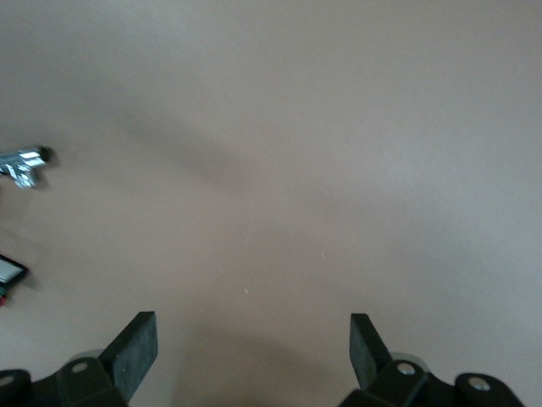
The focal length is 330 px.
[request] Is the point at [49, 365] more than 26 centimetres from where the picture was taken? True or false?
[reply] true
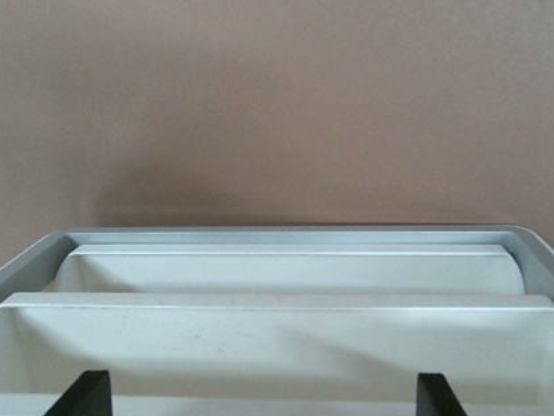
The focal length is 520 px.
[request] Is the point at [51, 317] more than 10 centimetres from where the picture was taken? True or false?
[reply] true
